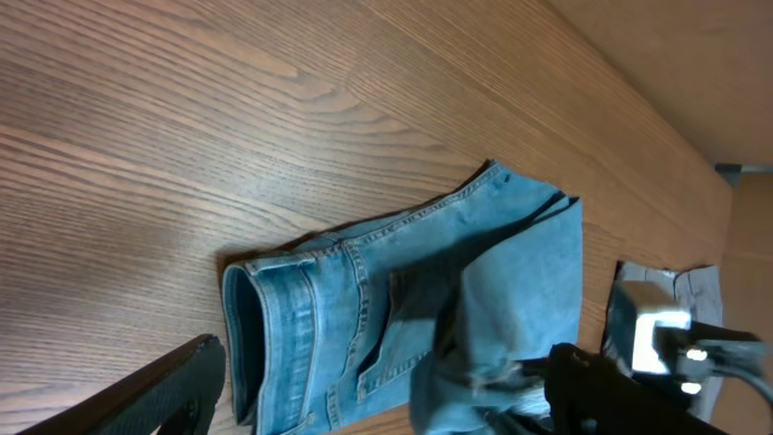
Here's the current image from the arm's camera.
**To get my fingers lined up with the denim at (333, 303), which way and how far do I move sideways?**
Left 4.0 cm.

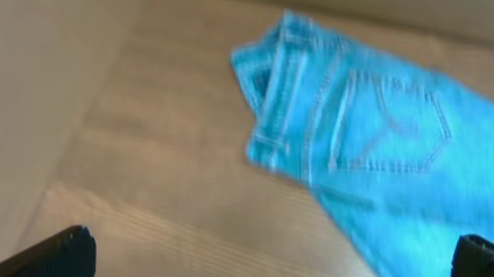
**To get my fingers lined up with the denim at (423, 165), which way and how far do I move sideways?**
Right 18.9 cm.

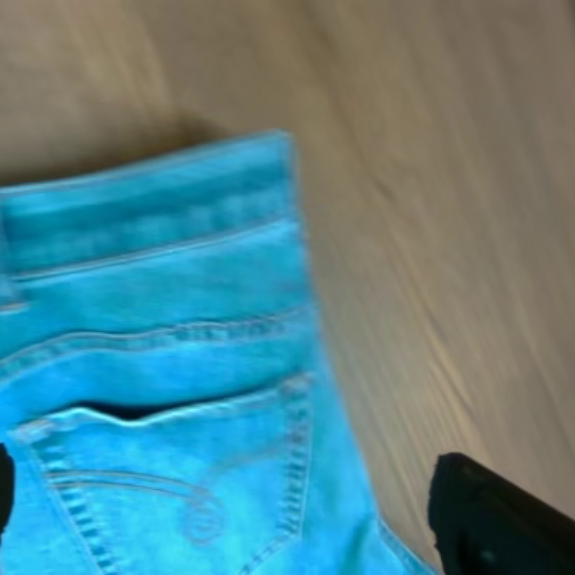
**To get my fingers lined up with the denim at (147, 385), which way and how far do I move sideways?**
Left 4.3 cm.

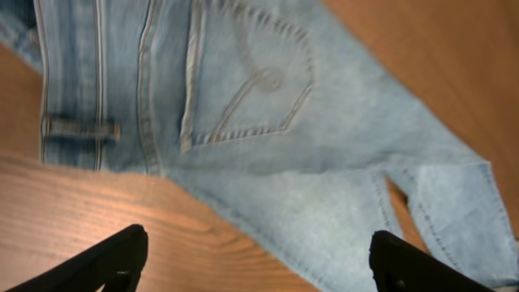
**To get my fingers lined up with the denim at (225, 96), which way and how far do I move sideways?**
Left 3.7 cm.

